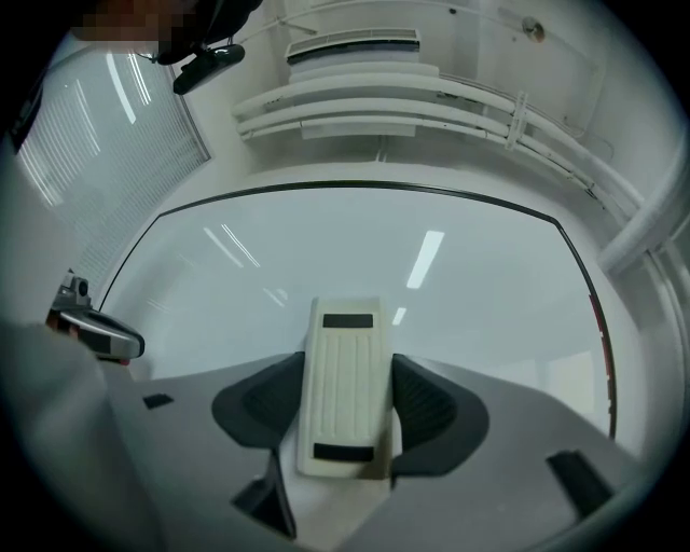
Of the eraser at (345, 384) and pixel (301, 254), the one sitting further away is pixel (301, 254).
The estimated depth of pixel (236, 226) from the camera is 24.9 cm.
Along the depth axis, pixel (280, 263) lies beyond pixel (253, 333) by 4.3 cm.
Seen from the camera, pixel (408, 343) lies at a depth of 13.0 cm.
